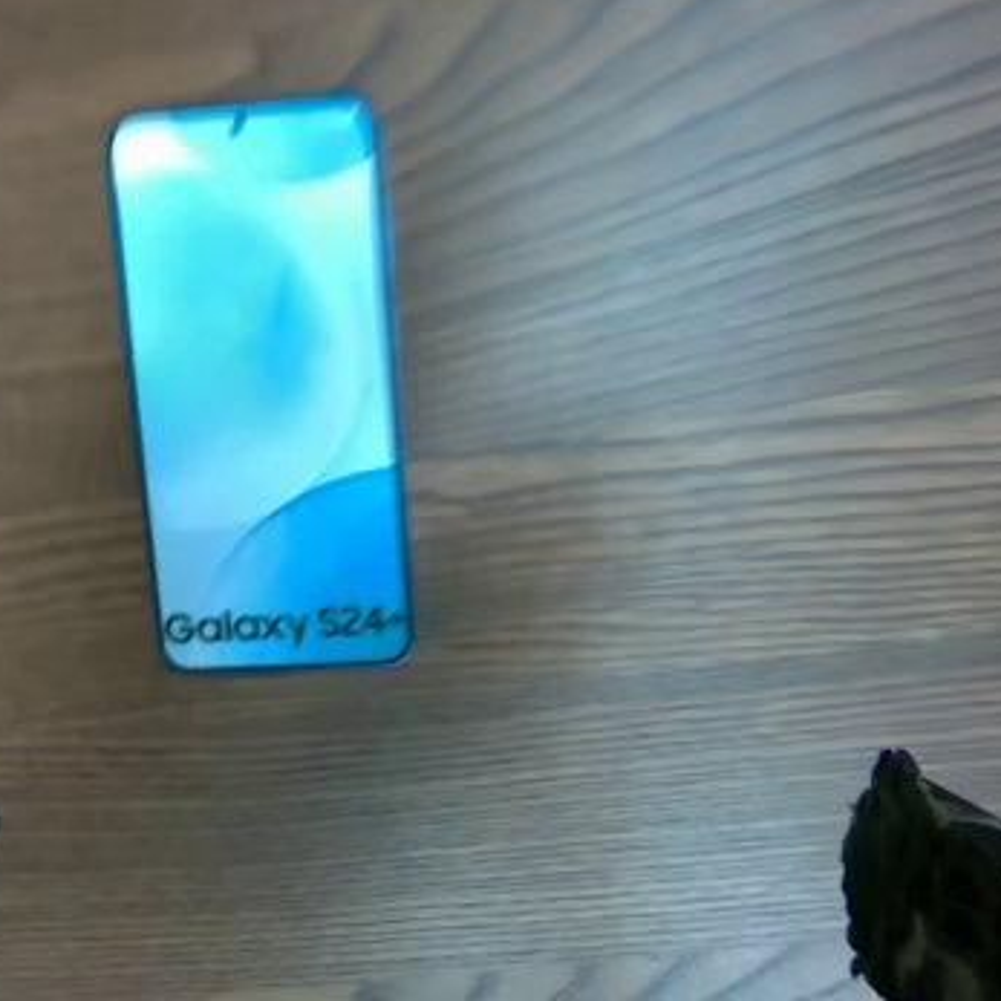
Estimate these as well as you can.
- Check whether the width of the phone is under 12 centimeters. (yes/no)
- Yes
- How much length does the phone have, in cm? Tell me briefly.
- Roughly 16 centimeters at its longest.
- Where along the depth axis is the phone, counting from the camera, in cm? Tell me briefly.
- Maybe 26 centimeters.
